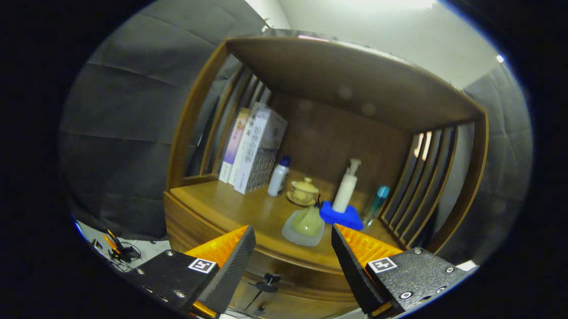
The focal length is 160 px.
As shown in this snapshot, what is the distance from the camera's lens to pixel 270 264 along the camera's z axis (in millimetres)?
200

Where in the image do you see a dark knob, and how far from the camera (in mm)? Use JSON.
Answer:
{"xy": [270, 277], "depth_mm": 192}

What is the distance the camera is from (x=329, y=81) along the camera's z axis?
0.325 m

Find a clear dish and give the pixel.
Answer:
(306,224)

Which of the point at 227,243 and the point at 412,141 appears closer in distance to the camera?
the point at 227,243

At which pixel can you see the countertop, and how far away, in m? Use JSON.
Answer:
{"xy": [228, 201], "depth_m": 0.332}

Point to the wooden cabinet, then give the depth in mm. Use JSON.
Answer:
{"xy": [204, 221], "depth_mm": 235}

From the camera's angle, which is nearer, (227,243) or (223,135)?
(227,243)

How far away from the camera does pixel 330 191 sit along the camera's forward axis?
0.511 m

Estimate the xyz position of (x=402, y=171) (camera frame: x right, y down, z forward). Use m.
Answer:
(0.390, 0.046, 0.434)

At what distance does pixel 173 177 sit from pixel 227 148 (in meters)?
0.175

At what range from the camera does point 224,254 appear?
0.090 meters

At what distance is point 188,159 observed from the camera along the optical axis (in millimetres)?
779

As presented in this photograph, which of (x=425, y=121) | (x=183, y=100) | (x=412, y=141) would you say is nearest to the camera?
(x=425, y=121)

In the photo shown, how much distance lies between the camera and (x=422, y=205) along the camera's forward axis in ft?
0.849

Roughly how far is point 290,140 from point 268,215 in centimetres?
30.6

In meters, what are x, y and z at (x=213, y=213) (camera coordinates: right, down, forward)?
(-0.132, 0.113, 0.267)

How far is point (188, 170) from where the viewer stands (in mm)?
795

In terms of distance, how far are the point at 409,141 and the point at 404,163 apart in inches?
3.61

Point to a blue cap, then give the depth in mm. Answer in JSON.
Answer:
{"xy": [284, 161], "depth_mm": 432}

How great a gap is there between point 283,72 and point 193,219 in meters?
0.412

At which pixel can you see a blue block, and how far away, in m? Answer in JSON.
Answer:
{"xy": [342, 216], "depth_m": 0.369}

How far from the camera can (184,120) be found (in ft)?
0.822
